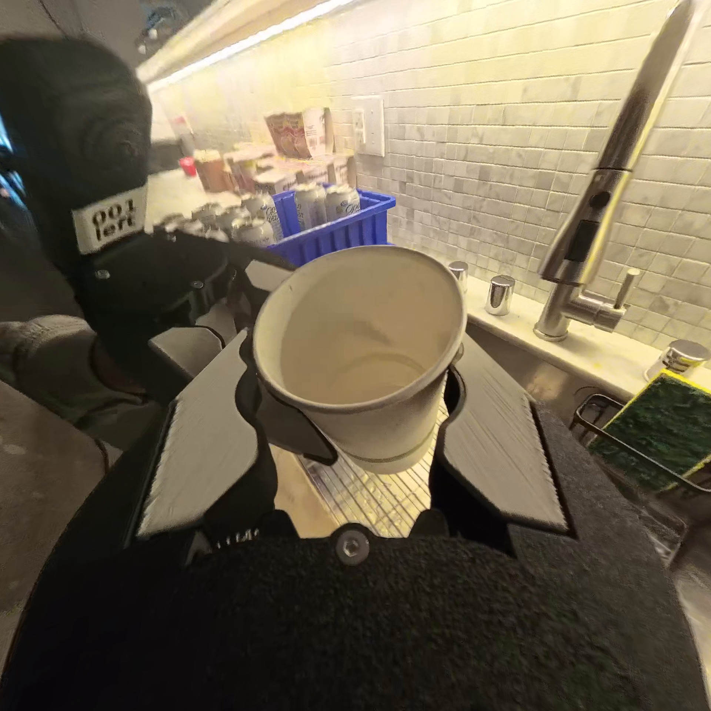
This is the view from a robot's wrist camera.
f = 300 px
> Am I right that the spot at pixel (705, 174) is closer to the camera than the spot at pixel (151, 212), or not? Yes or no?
Yes.
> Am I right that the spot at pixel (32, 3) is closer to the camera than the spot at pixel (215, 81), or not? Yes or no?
No.
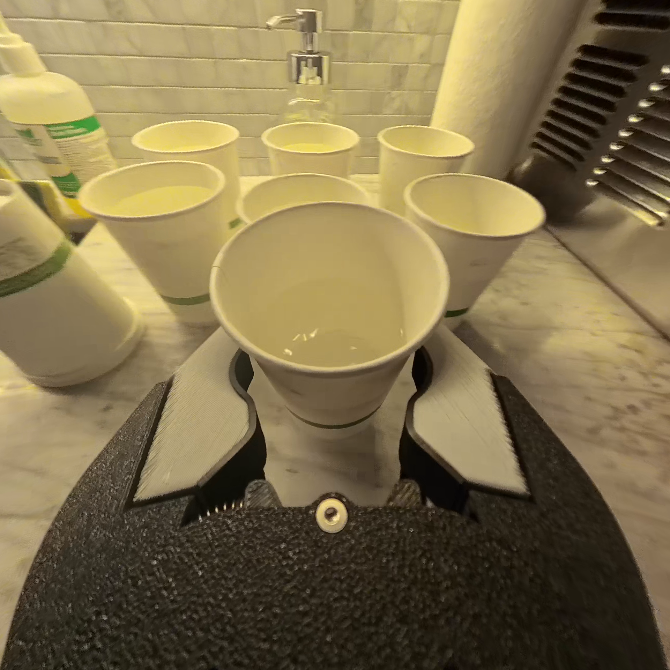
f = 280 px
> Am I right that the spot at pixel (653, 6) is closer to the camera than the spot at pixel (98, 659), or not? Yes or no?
No.
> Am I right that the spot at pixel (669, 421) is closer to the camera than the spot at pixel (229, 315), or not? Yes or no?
No.
